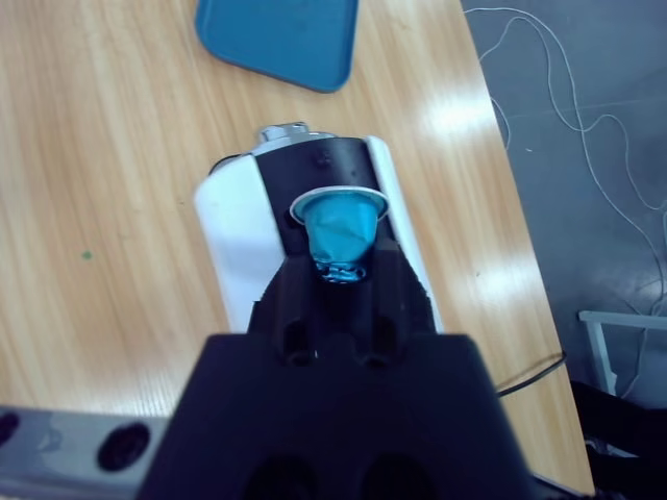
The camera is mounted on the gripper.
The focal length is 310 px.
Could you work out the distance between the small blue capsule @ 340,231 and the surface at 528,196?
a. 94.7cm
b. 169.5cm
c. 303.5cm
b.
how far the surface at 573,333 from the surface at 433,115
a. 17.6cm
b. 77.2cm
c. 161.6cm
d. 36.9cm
c.
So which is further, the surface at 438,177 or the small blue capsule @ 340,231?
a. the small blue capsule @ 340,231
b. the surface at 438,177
b.
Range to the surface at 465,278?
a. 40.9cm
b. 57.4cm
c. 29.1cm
a.
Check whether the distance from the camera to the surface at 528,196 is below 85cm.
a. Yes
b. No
b.
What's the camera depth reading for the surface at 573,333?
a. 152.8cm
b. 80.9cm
a.
